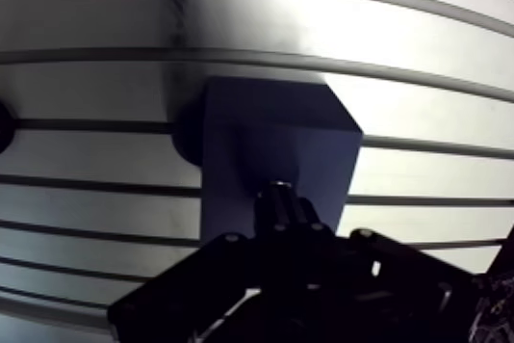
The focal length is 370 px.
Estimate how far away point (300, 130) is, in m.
0.163
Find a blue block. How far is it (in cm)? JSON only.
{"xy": [281, 134], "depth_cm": 16.4}
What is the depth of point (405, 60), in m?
0.209
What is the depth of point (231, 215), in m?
0.186
